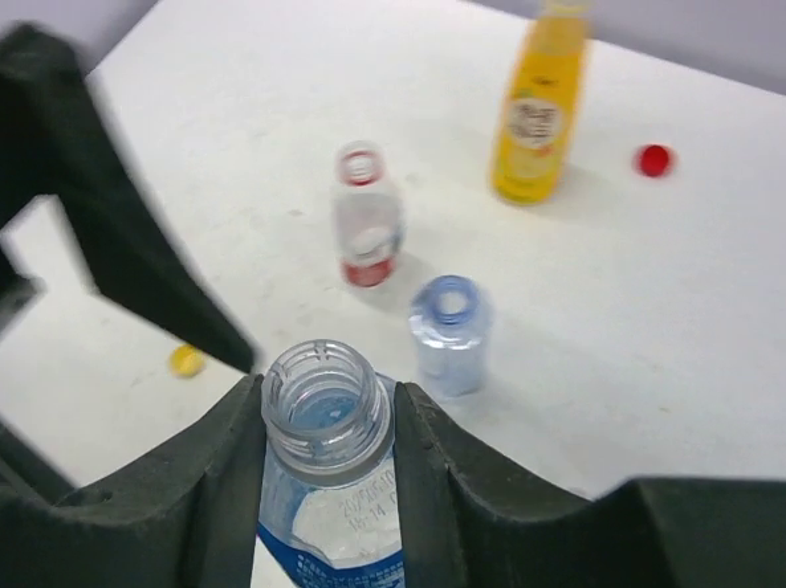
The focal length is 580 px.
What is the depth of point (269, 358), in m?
0.56
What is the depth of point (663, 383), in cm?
48.2
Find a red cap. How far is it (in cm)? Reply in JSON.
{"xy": [652, 160], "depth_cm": 56.2}
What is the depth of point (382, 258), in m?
0.50
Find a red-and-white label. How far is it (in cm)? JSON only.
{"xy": [366, 227], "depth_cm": 46.6}
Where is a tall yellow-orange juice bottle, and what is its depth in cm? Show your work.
Location: (536, 113)
Edge pixels: (508, 91), (576, 107)
Size in the image = √((576 − 508)² + (107 − 91)²) = 70 px
Actual size ≈ 5.6 cm
Distance from the camera = focal length × actual size ÷ size in the image = 580 × 5.6 ÷ 70 = 46.4 cm
